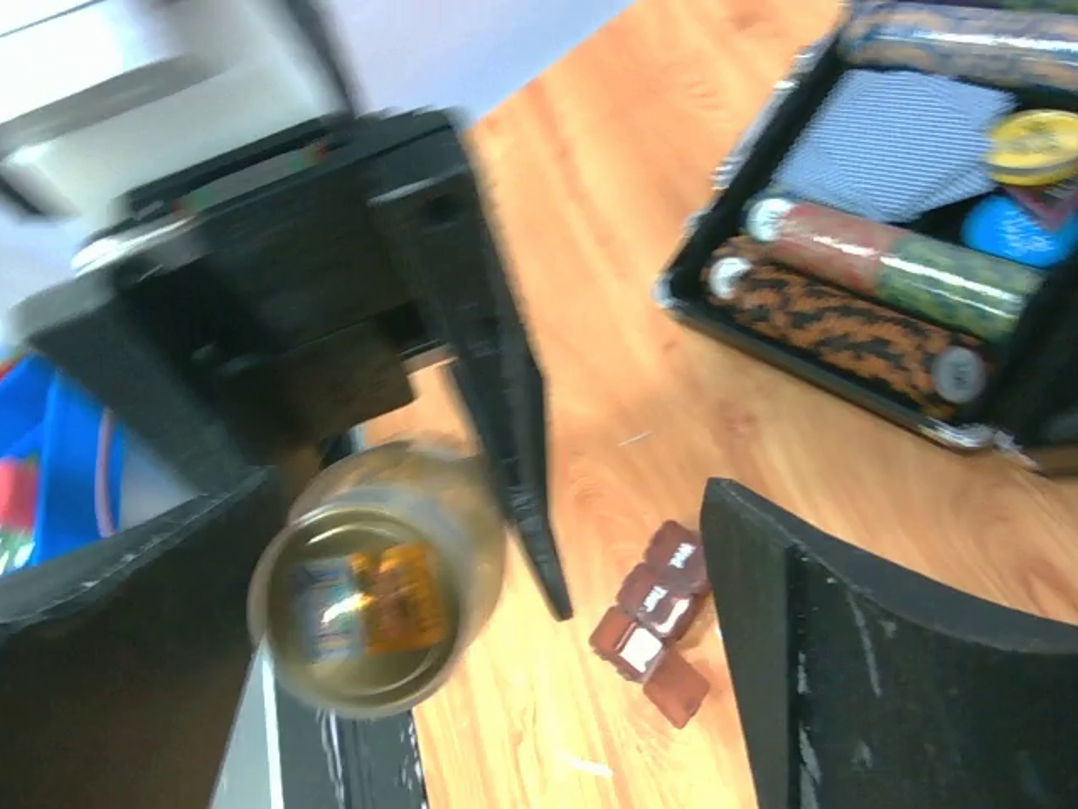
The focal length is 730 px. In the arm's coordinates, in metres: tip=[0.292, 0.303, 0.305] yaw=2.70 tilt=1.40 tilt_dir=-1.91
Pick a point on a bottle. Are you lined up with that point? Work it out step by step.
Bottle: at (376, 589)
Where the gripper would land, going straight down: (790, 670)
Error right in the image: about -0.012 m
Error up in the image: about -0.023 m (measured in the arm's xy plane; from this camera angle, the point appears above the landing spot)
Image right, in the arm's axes = (cos(yaw), sin(yaw)) = (cos(2.70), sin(2.70)) = (-0.904, 0.427)
Image up, in the arm's axes = (-sin(yaw), cos(yaw)) = (-0.427, -0.904)
Move = error right * image right + error up * image up = -0.012 * (-0.904, 0.427) + (-0.023) * (-0.427, -0.904) = (0.021, 0.016) m
Target = tip + move = (0.292, 0.303) + (0.021, 0.016) = (0.313, 0.319) m
Distance to move = sqrt(0.021^2 + 0.016^2) = 0.026 m
Lined up (within 0.02 m)? 0.026 >= 0.02, so no
